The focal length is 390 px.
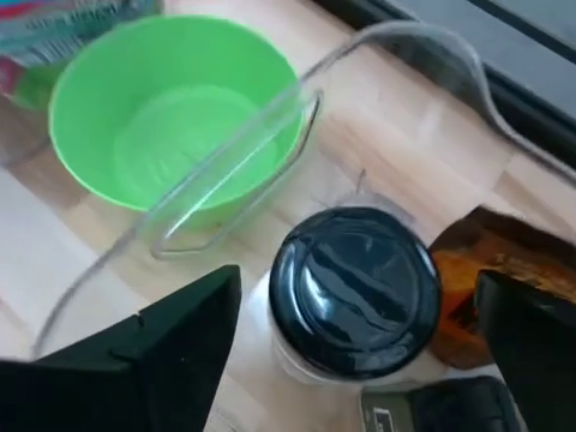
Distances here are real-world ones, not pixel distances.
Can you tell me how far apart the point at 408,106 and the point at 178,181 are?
0.157 m

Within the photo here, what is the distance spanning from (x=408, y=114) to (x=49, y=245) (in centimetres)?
22.5

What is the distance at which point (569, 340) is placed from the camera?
65mm

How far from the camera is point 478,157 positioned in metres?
0.243

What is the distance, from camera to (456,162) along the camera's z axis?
24.1 cm

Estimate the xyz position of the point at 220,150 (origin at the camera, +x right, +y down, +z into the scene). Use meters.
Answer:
(-0.040, -0.039, 0.236)

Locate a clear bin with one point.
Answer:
[228, 156]

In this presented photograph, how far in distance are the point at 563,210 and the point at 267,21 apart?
240 mm

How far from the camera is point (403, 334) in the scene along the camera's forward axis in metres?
0.092

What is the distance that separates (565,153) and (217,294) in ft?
0.811

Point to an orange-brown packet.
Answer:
(532,279)

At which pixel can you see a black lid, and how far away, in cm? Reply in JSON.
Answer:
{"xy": [353, 288], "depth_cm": 9.7}

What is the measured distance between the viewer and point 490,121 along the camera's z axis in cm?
25.4

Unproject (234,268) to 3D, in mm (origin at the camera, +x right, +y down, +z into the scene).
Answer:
(-14, 14, 106)

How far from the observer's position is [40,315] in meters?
0.201

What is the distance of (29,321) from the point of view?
0.200 m

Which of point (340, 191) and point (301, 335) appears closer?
point (301, 335)

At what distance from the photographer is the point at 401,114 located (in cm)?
25.5

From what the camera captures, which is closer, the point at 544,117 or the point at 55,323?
the point at 55,323
